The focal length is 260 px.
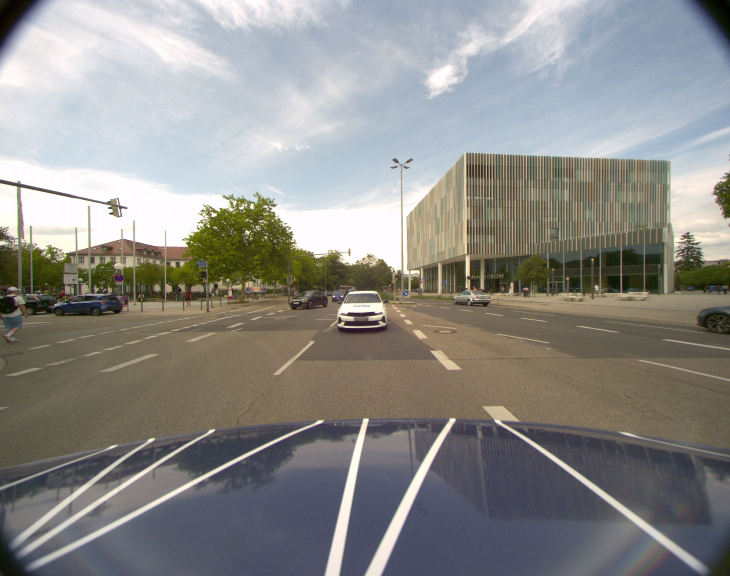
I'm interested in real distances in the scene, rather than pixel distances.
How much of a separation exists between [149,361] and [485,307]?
2267cm

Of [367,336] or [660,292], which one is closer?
[367,336]

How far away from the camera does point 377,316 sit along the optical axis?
341 inches

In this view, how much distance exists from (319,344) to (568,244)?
56.0 m

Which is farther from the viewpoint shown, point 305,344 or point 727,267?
point 727,267

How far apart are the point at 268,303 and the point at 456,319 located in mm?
22793

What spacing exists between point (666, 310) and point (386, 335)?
64.8 ft

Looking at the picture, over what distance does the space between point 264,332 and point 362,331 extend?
3975mm

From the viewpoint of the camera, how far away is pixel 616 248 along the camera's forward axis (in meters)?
42.4

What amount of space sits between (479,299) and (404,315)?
962cm

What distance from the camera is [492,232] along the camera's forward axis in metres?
50.5

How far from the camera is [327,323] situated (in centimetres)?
1227

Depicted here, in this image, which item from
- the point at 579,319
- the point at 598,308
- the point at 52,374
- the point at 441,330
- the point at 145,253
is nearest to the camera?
the point at 52,374

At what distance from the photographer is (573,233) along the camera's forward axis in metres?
52.2

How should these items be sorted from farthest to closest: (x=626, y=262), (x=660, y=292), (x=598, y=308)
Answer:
1. (x=626, y=262)
2. (x=660, y=292)
3. (x=598, y=308)

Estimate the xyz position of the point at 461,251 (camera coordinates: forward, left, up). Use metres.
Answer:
(51.95, -19.18, 7.95)

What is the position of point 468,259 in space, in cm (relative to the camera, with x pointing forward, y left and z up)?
(5056, -2008, 625)

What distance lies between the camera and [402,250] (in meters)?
26.1

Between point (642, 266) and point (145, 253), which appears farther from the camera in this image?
point (145, 253)

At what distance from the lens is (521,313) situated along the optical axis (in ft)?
56.0

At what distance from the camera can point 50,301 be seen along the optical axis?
18.9 m

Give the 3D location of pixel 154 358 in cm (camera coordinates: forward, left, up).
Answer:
(677, 560, -177)

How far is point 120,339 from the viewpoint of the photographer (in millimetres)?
9187
